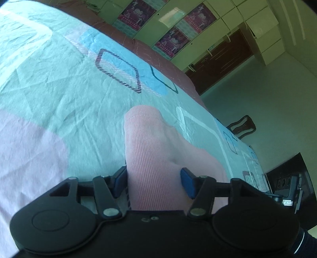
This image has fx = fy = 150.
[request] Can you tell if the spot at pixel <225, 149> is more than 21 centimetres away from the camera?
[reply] Yep.
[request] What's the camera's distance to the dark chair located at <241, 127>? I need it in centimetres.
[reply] 255.9 centimetres.
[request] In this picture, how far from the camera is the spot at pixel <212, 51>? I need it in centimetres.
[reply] 265.5 centimetres.
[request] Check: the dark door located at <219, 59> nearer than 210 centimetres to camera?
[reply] Nope.
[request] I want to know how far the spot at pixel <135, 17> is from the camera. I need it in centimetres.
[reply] 164.2 centimetres.
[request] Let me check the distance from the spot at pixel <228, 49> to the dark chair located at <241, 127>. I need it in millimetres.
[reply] 1749 millimetres.
